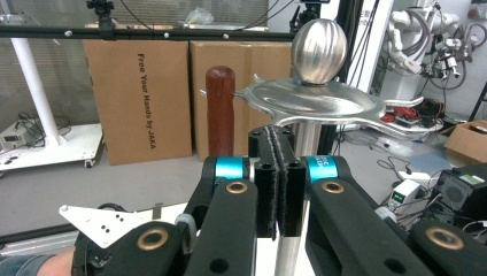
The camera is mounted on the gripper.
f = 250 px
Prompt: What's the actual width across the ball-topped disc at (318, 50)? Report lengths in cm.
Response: It's about 3.0 cm across.

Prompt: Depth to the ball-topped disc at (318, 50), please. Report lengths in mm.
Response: It's roughly 140 mm from the lens.

